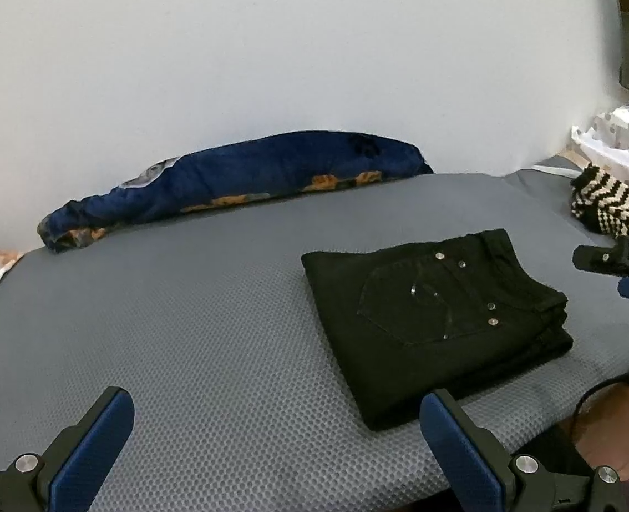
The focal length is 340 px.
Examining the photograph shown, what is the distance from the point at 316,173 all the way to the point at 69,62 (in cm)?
59.2

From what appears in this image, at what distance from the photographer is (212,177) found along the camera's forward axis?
612mm

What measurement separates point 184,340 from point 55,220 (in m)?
0.468

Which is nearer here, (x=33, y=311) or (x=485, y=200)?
(x=33, y=311)

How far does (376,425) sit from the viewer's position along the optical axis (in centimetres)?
24.7

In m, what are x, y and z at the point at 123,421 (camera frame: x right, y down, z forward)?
(-0.061, 0.053, 0.089)

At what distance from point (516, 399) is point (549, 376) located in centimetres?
5.9

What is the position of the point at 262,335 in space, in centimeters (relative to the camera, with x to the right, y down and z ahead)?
(-5.5, 8.4, 35.6)

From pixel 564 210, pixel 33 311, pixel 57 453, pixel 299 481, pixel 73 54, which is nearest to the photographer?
pixel 57 453

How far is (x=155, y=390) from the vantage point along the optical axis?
29.1 centimetres

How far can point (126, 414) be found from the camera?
92mm

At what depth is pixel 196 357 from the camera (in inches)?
13.00

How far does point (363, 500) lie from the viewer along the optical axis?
0.204 meters

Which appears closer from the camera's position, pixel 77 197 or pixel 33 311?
pixel 33 311

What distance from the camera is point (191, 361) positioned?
32.5 cm

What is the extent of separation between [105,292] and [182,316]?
0.160 meters

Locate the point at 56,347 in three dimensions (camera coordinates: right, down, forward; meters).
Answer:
(-0.330, 0.112, 0.337)

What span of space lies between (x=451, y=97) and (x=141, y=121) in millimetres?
733

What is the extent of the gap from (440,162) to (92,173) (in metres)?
0.847

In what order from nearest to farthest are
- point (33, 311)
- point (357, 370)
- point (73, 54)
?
point (357, 370) → point (33, 311) → point (73, 54)

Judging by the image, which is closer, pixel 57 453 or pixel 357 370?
pixel 57 453

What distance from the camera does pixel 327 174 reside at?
26.61 inches

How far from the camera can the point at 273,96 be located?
672mm
